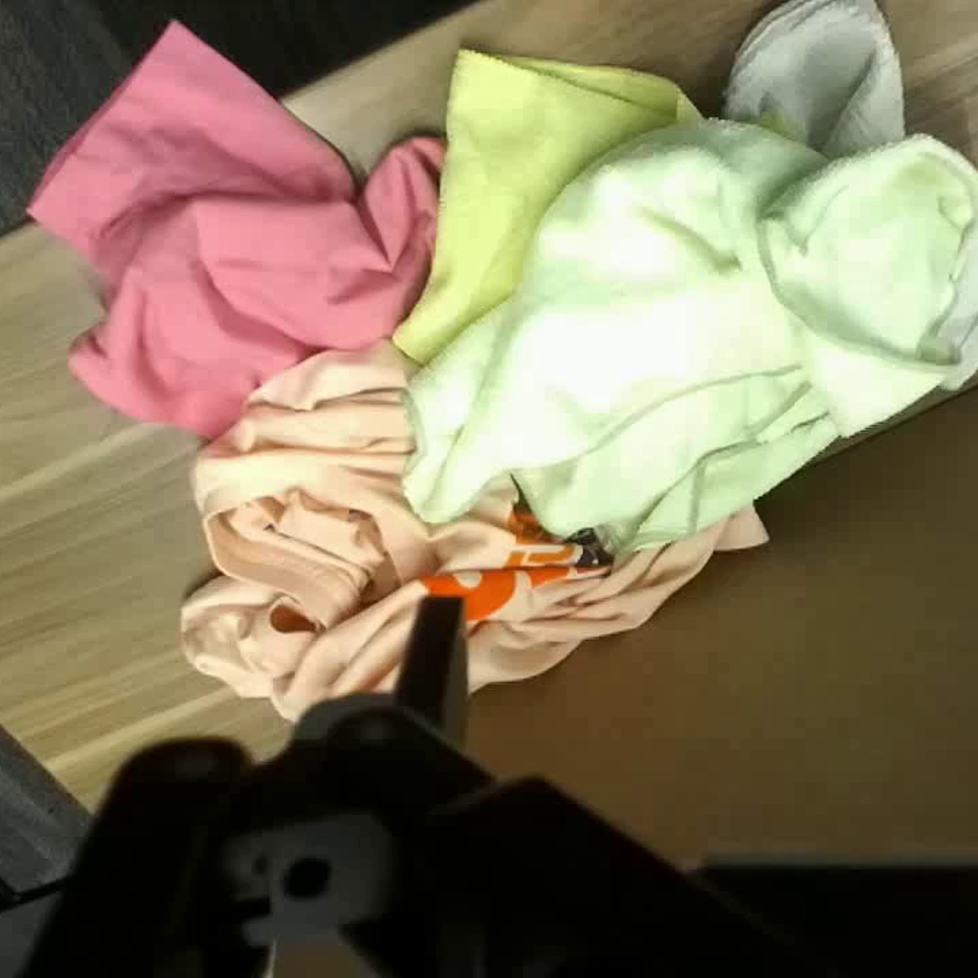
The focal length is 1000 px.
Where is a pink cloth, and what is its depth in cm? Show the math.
Position in the image: (264, 266)
Opposite edges: (46, 172), (394, 327)
Size in the image = √((394 − 46)² + (327 − 172)²) = 381 px
Physical size ≈ 16.6 cm
Depth = focal length × physical size ÷ size in the image = 1000 × 16.6 ÷ 381 = 43.6 cm
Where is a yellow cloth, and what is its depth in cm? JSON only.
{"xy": [541, 113], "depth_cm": 45.1}
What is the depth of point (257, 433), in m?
0.49
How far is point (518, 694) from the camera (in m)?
0.57
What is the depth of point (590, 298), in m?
0.45
